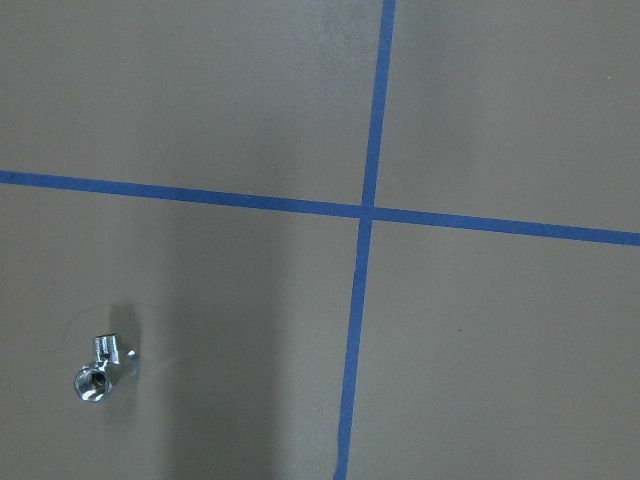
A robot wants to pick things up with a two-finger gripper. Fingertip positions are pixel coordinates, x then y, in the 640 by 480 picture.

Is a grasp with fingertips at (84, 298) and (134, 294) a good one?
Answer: No

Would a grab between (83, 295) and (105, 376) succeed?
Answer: No

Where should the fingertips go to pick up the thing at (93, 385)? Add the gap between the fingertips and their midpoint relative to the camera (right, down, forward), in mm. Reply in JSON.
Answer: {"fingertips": [[82, 360], [142, 360]], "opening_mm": 45, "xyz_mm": [-153, 90, 339]}

